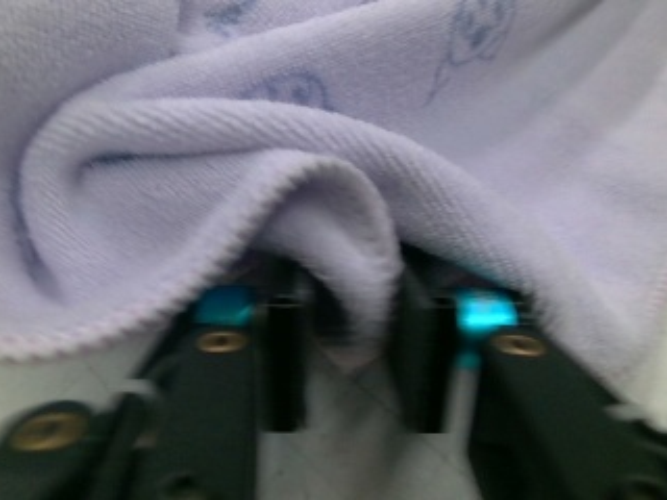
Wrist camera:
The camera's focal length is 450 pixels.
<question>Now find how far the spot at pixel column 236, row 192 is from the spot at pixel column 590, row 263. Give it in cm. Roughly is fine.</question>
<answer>about 8 cm</answer>
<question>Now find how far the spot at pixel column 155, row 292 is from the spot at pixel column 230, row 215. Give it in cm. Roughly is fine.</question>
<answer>about 2 cm</answer>
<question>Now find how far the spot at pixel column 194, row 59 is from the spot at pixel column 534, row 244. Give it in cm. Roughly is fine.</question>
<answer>about 8 cm</answer>
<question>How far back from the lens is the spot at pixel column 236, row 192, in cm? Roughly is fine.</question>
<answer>about 8 cm</answer>
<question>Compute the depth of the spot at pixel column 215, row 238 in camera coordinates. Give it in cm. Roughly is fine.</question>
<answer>about 8 cm</answer>
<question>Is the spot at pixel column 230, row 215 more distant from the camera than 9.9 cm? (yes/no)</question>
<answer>no</answer>
